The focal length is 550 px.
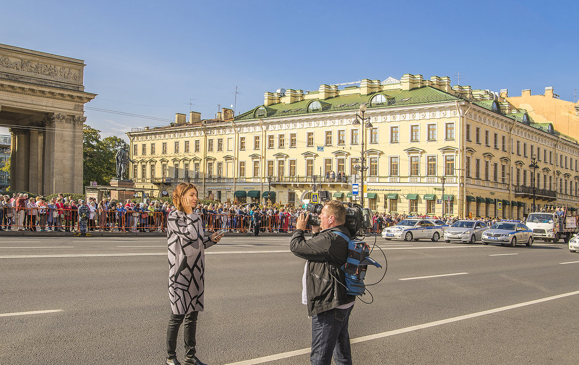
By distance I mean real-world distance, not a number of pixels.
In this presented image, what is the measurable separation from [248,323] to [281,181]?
2426 inches

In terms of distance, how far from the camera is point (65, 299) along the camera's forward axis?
837cm

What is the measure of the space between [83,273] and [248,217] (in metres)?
23.3

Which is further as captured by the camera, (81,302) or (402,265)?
(402,265)

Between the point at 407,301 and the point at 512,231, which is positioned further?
the point at 512,231

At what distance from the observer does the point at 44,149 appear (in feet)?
186

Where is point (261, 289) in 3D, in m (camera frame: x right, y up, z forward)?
(-0.54, -2.05, 10.35)

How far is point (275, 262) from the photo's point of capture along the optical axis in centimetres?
1540

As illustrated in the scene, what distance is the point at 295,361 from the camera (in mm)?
5880

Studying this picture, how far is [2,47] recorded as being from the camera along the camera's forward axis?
162 ft

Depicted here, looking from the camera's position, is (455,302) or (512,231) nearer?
(455,302)

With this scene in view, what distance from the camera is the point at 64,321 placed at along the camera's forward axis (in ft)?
22.9

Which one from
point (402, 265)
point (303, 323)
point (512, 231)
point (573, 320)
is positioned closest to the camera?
point (303, 323)

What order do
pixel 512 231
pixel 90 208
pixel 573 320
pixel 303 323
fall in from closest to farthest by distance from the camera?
1. pixel 303 323
2. pixel 573 320
3. pixel 90 208
4. pixel 512 231

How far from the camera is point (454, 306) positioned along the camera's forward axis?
32.0 ft

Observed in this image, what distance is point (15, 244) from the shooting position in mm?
17070

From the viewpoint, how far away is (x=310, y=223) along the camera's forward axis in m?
4.86

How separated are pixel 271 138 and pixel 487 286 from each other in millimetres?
59944

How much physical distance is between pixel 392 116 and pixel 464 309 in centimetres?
5480

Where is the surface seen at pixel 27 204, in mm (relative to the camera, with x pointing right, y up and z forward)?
(-12243, -1009, 25116)

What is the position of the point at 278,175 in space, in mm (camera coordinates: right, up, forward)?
(-1404, 862, 70364)

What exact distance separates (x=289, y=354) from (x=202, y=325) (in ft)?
5.20

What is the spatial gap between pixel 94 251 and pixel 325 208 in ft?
41.7
